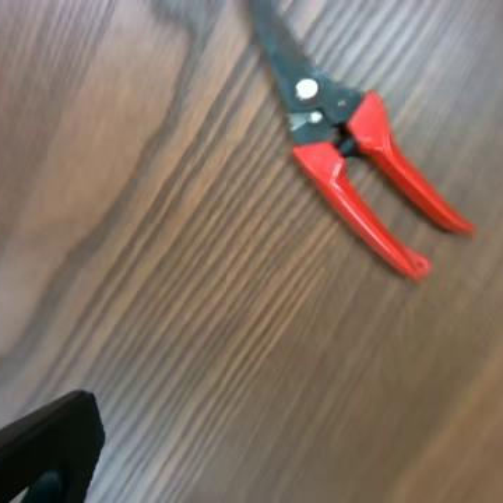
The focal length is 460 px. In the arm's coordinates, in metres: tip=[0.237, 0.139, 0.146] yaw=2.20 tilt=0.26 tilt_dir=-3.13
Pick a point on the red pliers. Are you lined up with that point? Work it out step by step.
Red pliers: at (338, 119)
Where the gripper would land: (270, 243)
Gap right in the image ≈ 0.035 m
Gap up in the image ≈ 0.066 m
Image right, in the arm's axes = (cos(yaw), sin(yaw)) = (cos(2.20), sin(2.20)) = (-0.589, 0.808)
Image up, in the arm's axes = (-sin(yaw), cos(yaw)) = (-0.808, -0.589)
Move = gap right × image right + gap up × image up = 0.035 × (-0.589, 0.808) + 0.066 × (-0.808, -0.589) = (-0.074, -0.011) m
Goal = tip + move = (0.237, 0.139) + (-0.074, -0.011) = (0.163, 0.128) m
Length of the move = √((-0.074)² + (-0.011)²) = 0.075 m
Lined up (within 0.02 m)? 0.075 ≥ 0.02, so no
